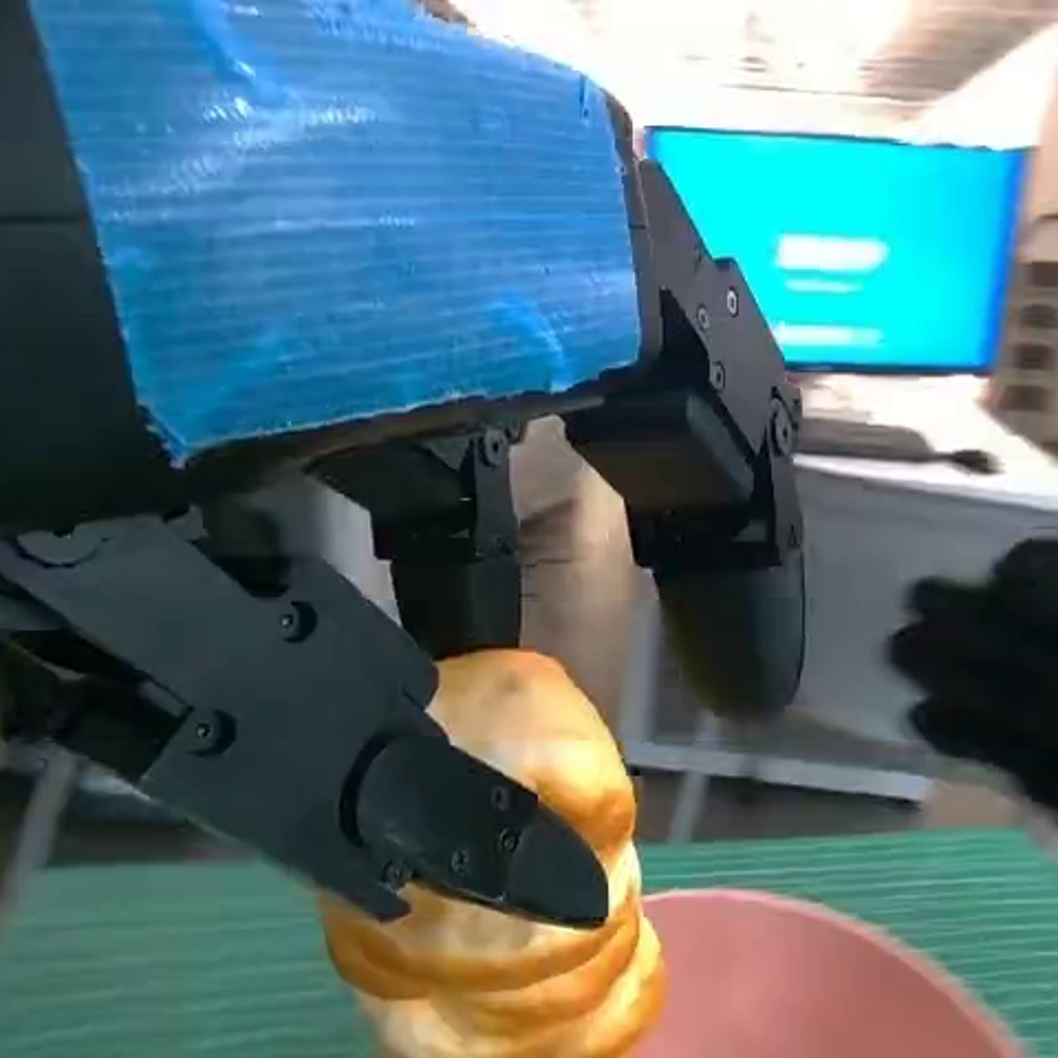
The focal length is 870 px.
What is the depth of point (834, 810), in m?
1.686
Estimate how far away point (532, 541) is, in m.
3.060
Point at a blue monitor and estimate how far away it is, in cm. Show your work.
Location: (871, 247)
Edge pixels: (821, 369), (838, 138)
Span in the image = sqrt((838 - 821)**2 + (369 - 138)**2) = 232 px
Real span ~ 33.2 cm
Depth = focal length * real span / span in the image = 870 * 33.2 / 232 = 124.5 cm
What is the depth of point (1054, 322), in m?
4.330
